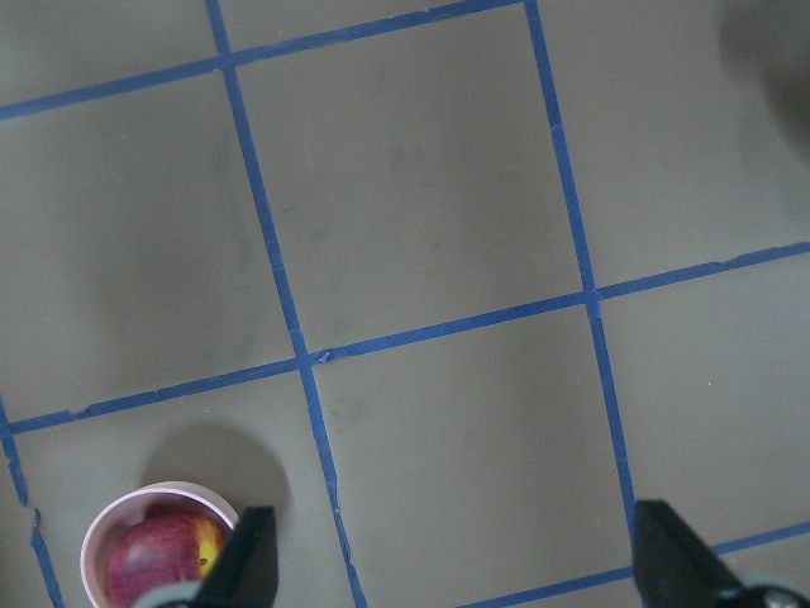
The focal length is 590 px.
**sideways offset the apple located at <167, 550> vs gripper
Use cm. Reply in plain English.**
About 18.5 centimeters left, I think.

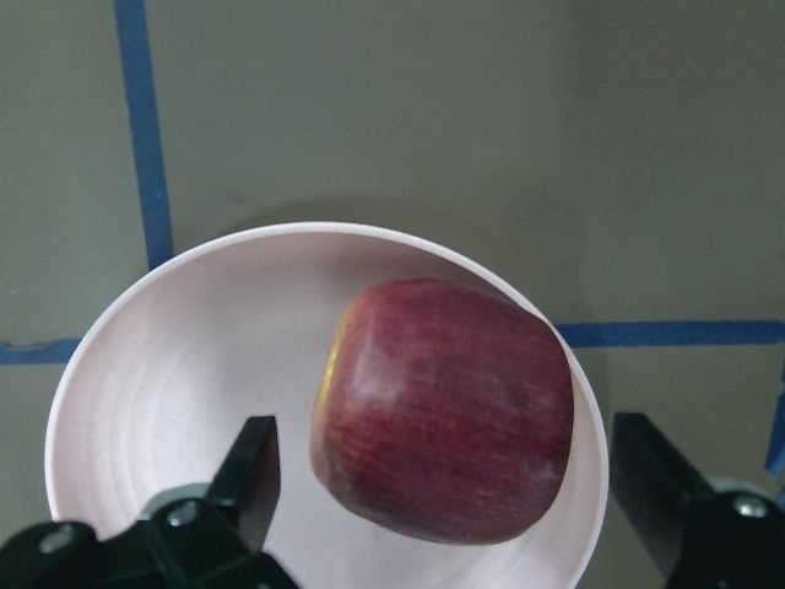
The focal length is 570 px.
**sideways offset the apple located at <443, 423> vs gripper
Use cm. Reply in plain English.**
About 0.1 centimeters left, I think.

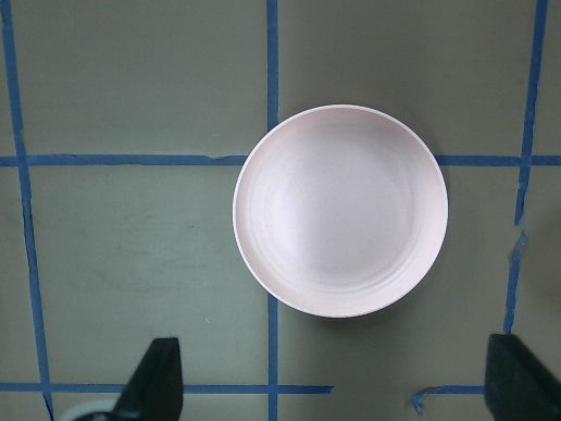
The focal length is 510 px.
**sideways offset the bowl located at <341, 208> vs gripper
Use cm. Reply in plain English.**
About 2.5 centimeters right, I think.

